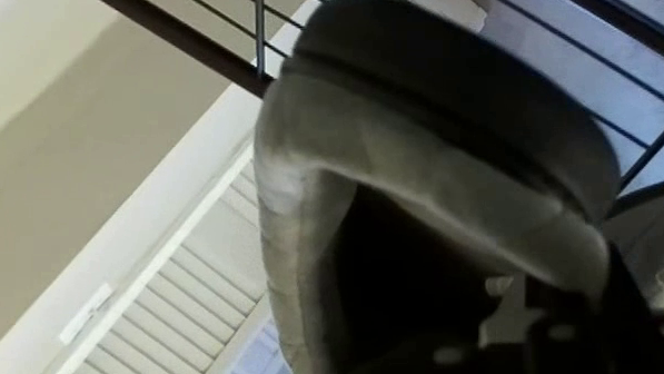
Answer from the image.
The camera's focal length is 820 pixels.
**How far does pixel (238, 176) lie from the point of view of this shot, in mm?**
Approximately 1629 mm.

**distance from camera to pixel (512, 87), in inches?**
Close to 5.3 in.

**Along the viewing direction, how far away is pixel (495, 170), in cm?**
I'd say 13.1 cm.

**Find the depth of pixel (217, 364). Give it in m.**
Maybe 1.535 m.

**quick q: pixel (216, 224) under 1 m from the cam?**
no

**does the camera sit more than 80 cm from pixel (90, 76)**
yes

